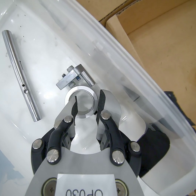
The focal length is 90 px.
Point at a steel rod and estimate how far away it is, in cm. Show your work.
Location: (21, 73)
Edge pixels: (4, 30), (37, 120)
Apparent size = √((37 - 4)² + (120 - 30)²) = 96 px
Physical size ≈ 15.3 cm
Distance = focal length · physical size / apparent size = 90 · 15.3 / 96 = 14.3 cm
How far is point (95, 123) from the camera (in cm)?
14.6
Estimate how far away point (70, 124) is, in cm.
8.4
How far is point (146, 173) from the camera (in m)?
0.067
